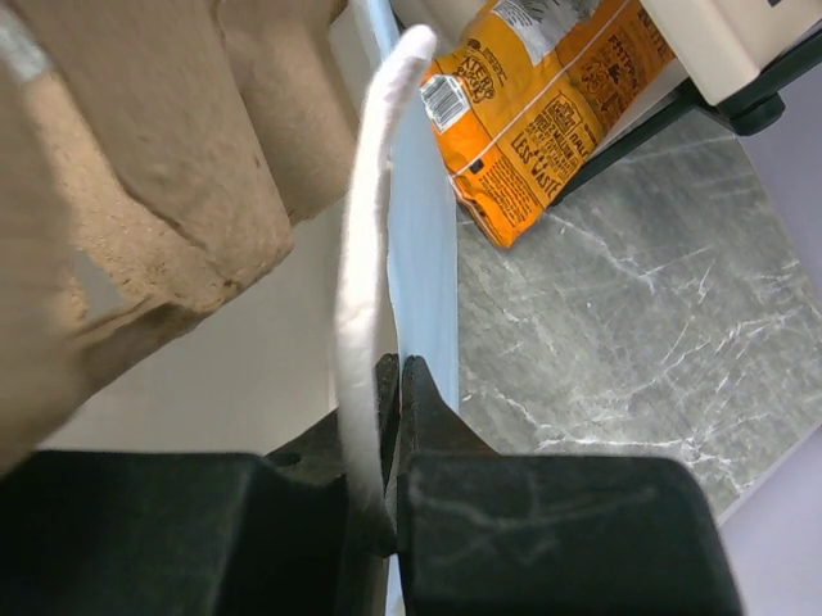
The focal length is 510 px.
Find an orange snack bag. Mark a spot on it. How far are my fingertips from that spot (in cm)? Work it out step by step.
Where the fingertips would meet: at (402, 367), depth ≈ 14.9 cm
Orange snack bag: at (541, 77), depth ≈ 42.4 cm
Ahead = object depth - fingertip depth = 42.4 - 14.9 = 27.5 cm
Right of the fingertips ≈ 10.7 cm
Down from the fingertips ≈ -21.0 cm
Straight-line distance = sqrt(ahead^2 + right^2 + down^2) = sqrt(27.5^2 + 10.7^2 + (-21.0)^2) = 36.2 cm
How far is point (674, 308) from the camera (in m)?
0.524
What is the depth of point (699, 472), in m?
0.518
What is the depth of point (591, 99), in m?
0.447
